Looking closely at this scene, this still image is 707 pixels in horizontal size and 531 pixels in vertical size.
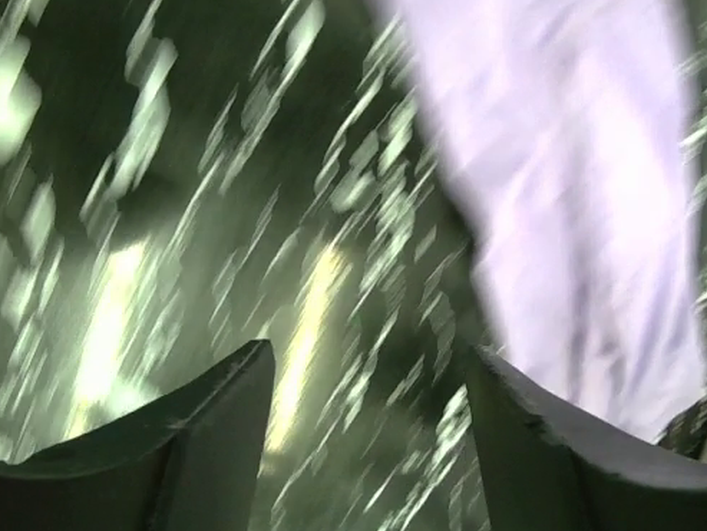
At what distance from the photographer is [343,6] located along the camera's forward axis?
274 millimetres

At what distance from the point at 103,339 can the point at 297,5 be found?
176mm

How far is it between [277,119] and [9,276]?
0.434 feet

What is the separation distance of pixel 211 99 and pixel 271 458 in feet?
0.630

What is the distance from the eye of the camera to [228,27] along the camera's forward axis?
0.249 metres

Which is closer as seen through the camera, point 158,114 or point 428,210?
point 158,114

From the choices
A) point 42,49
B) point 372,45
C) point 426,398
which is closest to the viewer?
point 42,49

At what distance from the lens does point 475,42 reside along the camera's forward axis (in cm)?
31.3

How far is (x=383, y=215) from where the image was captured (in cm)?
31.5

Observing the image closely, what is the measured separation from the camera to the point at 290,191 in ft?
0.925

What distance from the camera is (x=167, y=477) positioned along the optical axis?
0.250 feet

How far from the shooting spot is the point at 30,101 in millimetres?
217

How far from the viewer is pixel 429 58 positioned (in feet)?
0.993

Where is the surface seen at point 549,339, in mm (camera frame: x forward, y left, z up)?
(413, -148, -56)

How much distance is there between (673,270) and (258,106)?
1.327ft

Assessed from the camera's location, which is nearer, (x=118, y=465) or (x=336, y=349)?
(x=118, y=465)

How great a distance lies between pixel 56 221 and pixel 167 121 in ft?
0.201

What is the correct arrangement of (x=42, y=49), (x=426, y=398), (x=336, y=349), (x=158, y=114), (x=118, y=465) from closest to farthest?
(x=118, y=465), (x=42, y=49), (x=158, y=114), (x=336, y=349), (x=426, y=398)

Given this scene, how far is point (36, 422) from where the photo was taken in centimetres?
24.3

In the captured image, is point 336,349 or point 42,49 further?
point 336,349

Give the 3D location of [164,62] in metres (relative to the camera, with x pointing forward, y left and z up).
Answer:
(0.239, 0.079, 0.085)

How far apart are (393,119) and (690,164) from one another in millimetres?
319

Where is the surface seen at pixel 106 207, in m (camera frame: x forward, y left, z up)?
(0.239, 0.103, 0.024)
